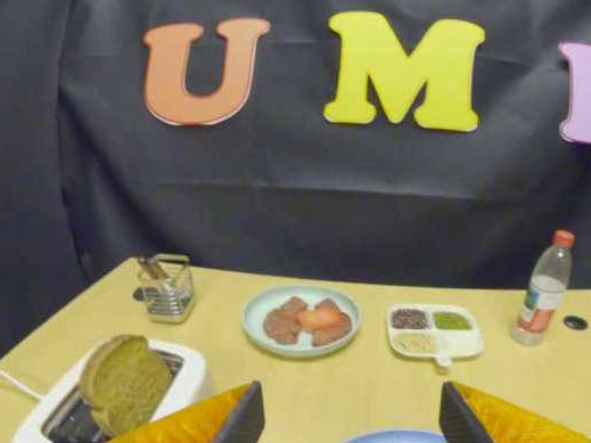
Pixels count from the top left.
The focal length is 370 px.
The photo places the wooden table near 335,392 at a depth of 45.3cm.
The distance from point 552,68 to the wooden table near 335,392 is 92.5cm.
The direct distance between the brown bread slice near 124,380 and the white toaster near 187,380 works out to 5.6cm.
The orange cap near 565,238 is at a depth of 45.6cm.
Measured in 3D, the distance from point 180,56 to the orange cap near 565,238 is 92.3cm.
